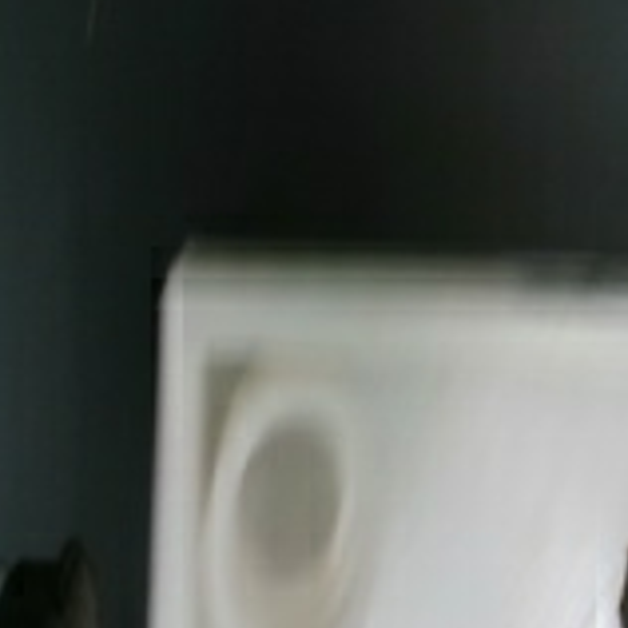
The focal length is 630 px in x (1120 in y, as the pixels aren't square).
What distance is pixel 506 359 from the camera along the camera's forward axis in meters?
0.148

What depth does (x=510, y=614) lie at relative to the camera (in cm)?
15.5

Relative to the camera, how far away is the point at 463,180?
0.467ft

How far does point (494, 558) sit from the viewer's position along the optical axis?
153mm

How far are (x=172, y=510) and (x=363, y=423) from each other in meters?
0.045

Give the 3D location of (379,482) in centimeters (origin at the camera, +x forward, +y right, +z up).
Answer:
(14.8, 1.5, -2.2)

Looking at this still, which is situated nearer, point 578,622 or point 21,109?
point 21,109

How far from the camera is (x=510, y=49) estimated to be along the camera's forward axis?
0.140m

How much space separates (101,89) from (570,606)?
0.129 meters

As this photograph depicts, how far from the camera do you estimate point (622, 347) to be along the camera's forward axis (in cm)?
15.0

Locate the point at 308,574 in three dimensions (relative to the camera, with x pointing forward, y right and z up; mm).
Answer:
(149, -1, -34)

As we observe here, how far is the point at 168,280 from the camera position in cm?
13.9

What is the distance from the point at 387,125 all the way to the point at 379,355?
30 mm

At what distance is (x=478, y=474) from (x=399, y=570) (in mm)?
23

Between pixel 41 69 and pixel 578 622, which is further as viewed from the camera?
pixel 578 622

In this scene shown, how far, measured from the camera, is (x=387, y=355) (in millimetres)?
145

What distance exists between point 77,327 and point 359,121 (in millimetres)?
67

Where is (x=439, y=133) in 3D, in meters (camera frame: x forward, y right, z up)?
(0.141, 0.028, 0.023)

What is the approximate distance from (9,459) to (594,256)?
0.443 feet

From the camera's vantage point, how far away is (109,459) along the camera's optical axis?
5.57 inches
